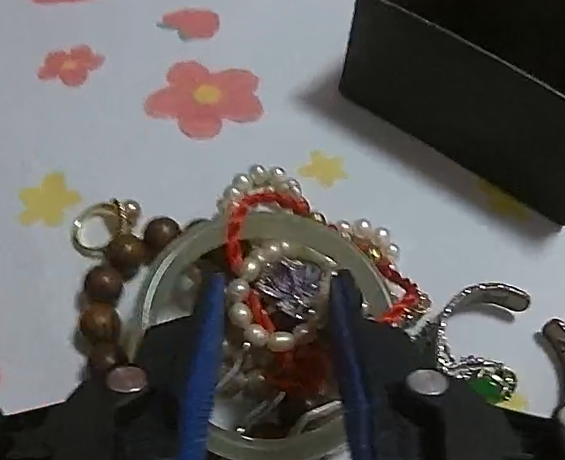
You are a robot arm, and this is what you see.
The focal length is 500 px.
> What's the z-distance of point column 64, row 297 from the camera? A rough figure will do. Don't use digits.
six inches
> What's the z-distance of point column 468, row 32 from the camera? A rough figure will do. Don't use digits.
eleven inches
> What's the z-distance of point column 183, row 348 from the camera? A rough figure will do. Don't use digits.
four inches
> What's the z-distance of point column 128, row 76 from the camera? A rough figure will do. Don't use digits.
nine inches
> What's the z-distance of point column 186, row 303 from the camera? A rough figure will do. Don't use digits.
six inches
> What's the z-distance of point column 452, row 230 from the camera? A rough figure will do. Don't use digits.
eight inches
